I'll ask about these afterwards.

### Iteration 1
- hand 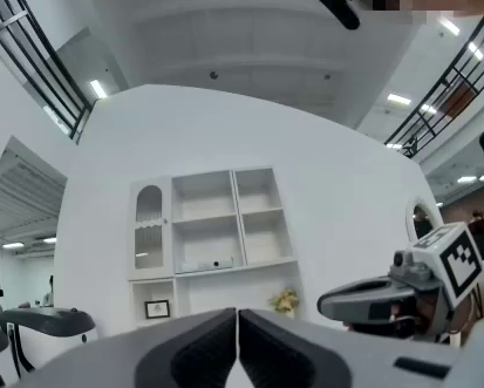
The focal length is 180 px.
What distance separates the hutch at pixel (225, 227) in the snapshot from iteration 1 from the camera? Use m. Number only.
1.23
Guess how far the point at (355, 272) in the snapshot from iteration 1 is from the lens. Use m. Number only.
1.09

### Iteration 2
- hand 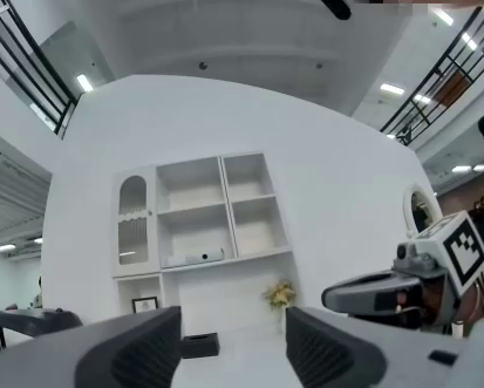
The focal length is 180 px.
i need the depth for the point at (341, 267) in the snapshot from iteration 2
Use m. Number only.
1.05
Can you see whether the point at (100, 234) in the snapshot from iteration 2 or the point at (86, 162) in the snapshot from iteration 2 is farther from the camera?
point at (86, 162) in the snapshot from iteration 2
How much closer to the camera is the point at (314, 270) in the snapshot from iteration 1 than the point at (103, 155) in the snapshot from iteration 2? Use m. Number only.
0.27
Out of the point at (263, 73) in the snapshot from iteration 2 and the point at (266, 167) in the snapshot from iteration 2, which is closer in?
point at (266, 167) in the snapshot from iteration 2
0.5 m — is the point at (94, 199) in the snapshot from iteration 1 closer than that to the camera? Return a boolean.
False
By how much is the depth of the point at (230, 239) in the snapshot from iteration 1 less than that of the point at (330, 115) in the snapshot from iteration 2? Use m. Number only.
0.54
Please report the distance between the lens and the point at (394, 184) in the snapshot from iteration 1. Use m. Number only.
1.51
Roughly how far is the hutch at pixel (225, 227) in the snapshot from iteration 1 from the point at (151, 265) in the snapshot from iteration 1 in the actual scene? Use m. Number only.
0.55
